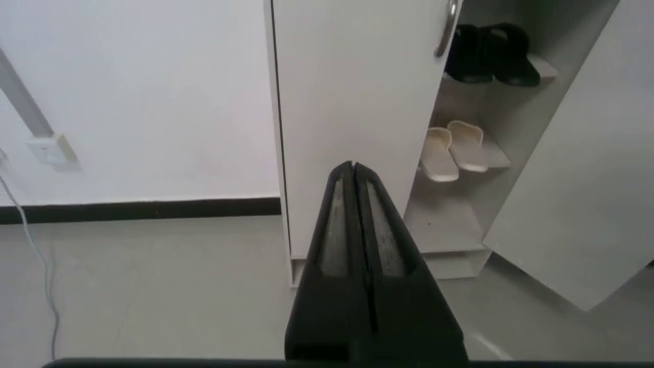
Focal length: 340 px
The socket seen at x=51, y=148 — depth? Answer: 86.9 cm
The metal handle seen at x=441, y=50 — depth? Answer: 49.2 cm
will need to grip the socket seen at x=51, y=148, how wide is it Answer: 9.1 cm
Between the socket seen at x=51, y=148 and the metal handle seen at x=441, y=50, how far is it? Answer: 97.0 cm
